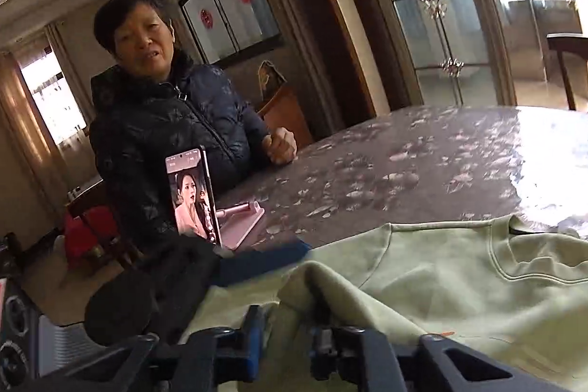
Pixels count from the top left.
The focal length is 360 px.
To grasp the fist at [280, 146], the gripper must open about 2.7 in.
From the dark jacket at [147, 122] to the fist at [280, 146] it is 12.2 in.
The pink stand at [237, 221] lies at roughly 24.0 in from the camera.
